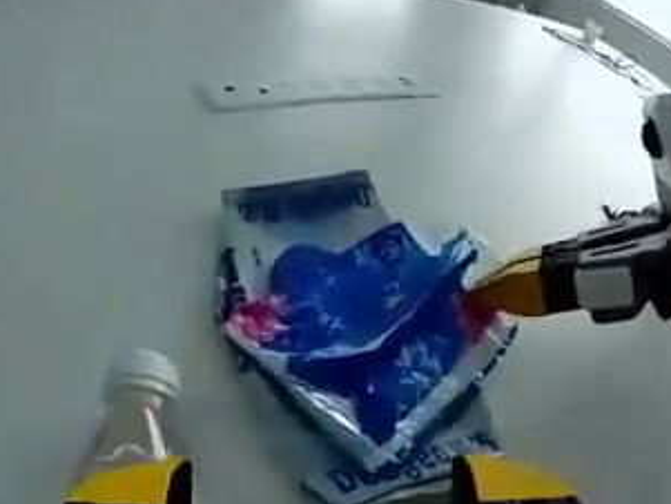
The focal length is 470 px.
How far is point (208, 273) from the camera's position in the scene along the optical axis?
0.868 feet

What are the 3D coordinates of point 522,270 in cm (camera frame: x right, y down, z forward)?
(9.7, 1.0, 23.1)

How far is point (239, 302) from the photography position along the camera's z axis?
245 mm

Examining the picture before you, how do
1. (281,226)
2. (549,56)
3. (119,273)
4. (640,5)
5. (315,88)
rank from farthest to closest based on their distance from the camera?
(640,5) → (549,56) → (315,88) → (281,226) → (119,273)

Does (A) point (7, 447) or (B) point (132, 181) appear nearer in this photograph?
(A) point (7, 447)

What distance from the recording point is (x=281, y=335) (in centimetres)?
22.7

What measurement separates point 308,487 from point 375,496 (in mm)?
28

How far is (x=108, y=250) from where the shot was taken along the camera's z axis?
0.845 ft

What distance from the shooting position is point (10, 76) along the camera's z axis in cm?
37.5

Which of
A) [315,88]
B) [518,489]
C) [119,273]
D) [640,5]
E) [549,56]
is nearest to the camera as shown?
[518,489]

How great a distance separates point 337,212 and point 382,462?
17.1 cm

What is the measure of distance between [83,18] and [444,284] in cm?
58.6

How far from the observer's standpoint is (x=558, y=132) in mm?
581

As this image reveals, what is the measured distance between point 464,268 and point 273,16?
55.2 cm

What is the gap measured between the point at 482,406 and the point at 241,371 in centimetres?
12.6

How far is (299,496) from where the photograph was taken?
0.187 m

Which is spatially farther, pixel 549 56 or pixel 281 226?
pixel 549 56

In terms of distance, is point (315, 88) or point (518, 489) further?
point (315, 88)

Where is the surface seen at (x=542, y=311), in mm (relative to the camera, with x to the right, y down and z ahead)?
(108, 30, 227)

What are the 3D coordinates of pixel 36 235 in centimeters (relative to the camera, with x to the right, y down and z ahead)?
(-18.5, -1.1, 25.0)

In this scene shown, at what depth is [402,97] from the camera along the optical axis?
51.4 cm

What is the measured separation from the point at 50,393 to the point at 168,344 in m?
0.067

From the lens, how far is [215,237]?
28.7 centimetres
